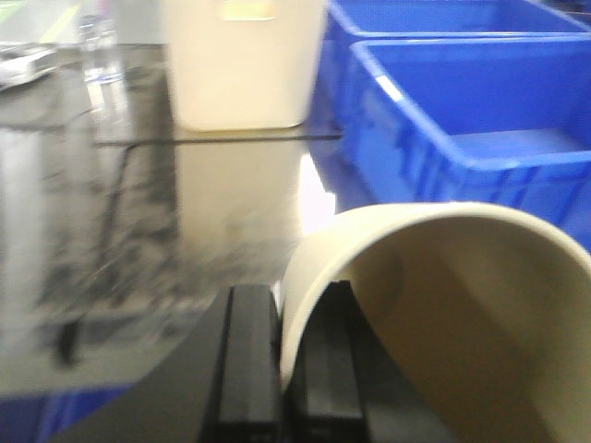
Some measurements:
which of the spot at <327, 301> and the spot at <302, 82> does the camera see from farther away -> the spot at <302, 82>
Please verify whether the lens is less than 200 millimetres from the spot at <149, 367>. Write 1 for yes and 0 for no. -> 0
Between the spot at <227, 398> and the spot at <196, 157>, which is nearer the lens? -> the spot at <227, 398>
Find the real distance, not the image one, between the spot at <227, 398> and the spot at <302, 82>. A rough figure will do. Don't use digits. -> six hundred sixty-four millimetres
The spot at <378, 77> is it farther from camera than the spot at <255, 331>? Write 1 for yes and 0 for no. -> 1
